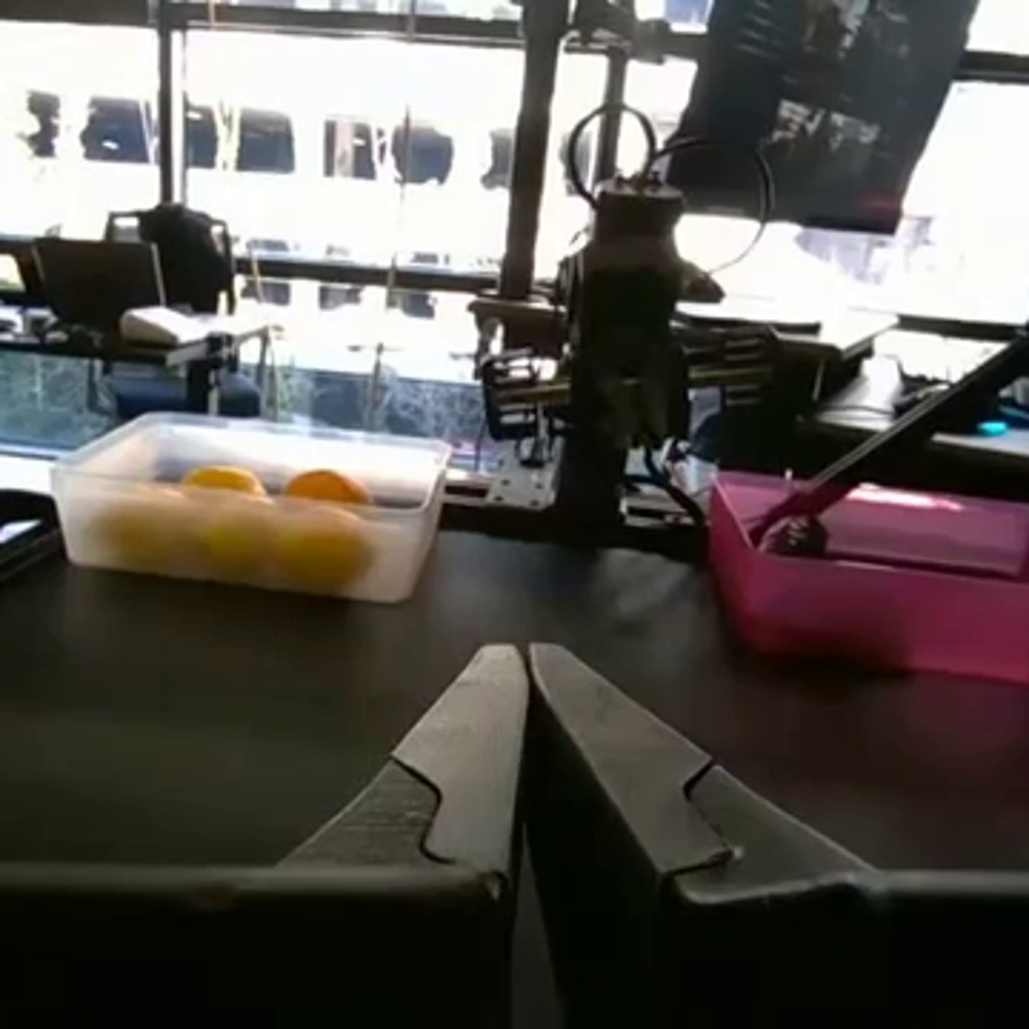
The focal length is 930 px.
Query: If the pink basket seen at column 1001, row 598 were picked up and set down at the yellow lemon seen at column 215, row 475, which way would it have moved across the image: left or right? Format: JSON
Result: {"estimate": "left"}
Query: Compared with the pink basket seen at column 1001, row 598, which side is the yellow fruit seen at column 324, row 547 on in the image, left or right? Format: JSON
Result: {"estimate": "left"}
Query: Horizontal position check: is the yellow fruit seen at column 324, row 547 right or left of the shallow white plastic bin seen at column 158, row 527 in the image? Format: JSON
Result: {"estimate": "right"}
Query: Is the yellow fruit seen at column 324, row 547 small enough across to fit between gripper fingers set to 3 cm? Format: JSON
Result: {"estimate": false}
